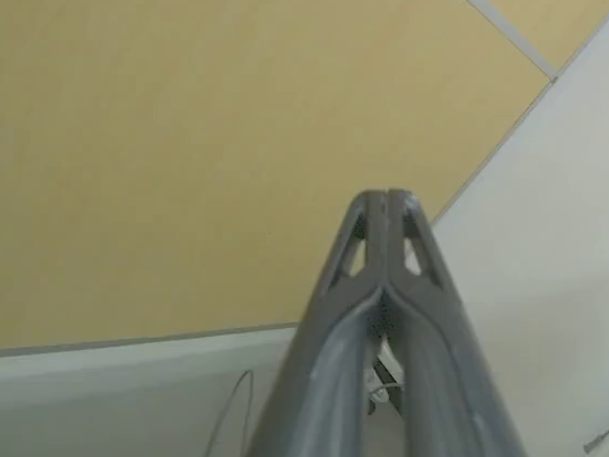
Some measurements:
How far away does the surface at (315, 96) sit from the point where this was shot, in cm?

67.5

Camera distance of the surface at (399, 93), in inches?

29.7

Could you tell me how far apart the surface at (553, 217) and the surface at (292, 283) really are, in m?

0.517

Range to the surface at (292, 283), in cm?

99.1

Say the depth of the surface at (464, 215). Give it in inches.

43.9

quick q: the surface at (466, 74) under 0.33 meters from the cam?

nope

